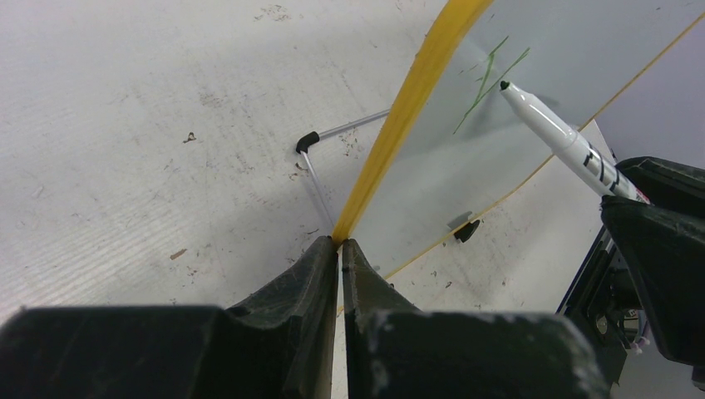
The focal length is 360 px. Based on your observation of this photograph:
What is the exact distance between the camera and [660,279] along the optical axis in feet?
0.43

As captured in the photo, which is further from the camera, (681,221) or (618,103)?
(618,103)

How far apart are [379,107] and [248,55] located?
0.15m

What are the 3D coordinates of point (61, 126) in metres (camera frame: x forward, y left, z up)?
(0.245, 0.199, 0.053)

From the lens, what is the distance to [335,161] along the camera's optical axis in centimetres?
35.4

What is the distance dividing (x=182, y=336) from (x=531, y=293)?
52.3 centimetres

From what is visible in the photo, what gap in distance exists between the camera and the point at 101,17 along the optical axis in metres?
0.27

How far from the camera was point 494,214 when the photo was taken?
0.47m

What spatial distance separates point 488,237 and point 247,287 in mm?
304

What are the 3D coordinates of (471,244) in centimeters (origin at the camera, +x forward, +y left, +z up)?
(43.2, -14.6, -4.9)

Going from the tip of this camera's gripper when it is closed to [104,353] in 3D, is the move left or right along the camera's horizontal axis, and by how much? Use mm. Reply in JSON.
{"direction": "left", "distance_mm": 16}

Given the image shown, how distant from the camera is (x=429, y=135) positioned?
141 millimetres

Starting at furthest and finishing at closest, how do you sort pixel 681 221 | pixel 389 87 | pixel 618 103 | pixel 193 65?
pixel 618 103
pixel 389 87
pixel 193 65
pixel 681 221

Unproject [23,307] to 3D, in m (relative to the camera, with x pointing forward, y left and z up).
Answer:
(0.216, 0.199, -0.063)

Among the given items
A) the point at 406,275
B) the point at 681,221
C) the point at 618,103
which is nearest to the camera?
the point at 681,221

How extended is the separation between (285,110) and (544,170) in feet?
1.36

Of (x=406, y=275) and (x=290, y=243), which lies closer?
(x=290, y=243)

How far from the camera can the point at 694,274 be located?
12.1cm

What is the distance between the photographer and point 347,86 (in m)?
0.38

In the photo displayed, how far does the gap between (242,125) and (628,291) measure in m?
0.60

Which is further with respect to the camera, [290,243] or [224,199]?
[290,243]

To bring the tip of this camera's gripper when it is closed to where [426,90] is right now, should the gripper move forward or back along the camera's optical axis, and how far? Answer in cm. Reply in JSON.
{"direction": "back", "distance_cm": 6.4}

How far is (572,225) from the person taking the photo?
1.831 ft

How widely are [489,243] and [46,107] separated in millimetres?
448

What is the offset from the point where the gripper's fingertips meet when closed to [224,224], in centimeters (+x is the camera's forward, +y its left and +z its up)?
(13.9, 9.6, 0.1)

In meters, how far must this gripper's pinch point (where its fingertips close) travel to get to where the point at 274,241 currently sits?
0.17

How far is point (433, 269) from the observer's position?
1.290ft
